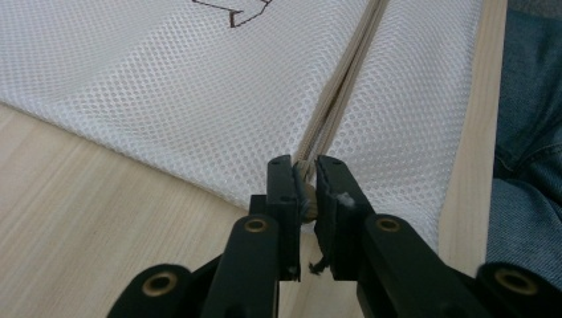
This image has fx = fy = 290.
Input: How far away does the surface at (73, 281) sit from the point where this was shot (millimetres)? Leave out the unit.
Output: 133
Input: Estimate how far from the lens the zipper located at (338, 93) is. Measure in millimetres. Leave out the unit.
Output: 169
Input: Where along the depth axis is the surface at (11, 101), counting from the camera (millimetres)? Leave out the unit.
Output: 171
Input: How far is the surface at (73, 281) from the zipper located at (338, 93) (millimetres)? Leave out the unit.
Output: 166
Input: What distance separates the surface at (265, 35) from the camera (millimetres)? Leave out the unit.
Output: 202
Input: Using depth, how far is the surface at (354, 52) from the surface at (265, 35) (millimetres)? Leave out the unit.
Output: 64
Input: Give me the range from the camera to the surface at (354, 52). Measure in millimetres. Leave out the unit.
Output: 182
Input: Where along the depth axis is the surface at (69, 162), counting from the camera (millimetres)? Leave out the unit.
Output: 158
